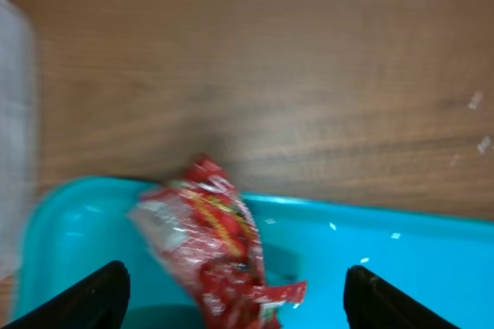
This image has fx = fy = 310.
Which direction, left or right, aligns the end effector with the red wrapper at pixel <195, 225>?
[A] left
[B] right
[A]
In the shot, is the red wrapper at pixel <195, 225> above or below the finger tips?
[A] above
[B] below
[A]
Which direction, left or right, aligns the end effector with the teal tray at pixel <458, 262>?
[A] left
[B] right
[B]
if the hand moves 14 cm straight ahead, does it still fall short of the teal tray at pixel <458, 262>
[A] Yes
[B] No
[B]
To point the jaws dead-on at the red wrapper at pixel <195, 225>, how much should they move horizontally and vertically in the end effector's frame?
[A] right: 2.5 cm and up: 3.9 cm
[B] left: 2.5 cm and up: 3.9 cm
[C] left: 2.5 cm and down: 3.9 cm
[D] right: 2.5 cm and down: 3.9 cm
[C]
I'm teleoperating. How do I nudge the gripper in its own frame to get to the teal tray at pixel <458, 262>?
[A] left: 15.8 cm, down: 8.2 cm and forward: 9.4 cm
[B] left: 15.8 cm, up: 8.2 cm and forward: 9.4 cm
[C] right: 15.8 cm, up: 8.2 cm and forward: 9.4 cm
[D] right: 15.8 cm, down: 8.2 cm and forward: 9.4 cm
[D]
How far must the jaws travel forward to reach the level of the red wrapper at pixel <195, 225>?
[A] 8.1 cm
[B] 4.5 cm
[A]
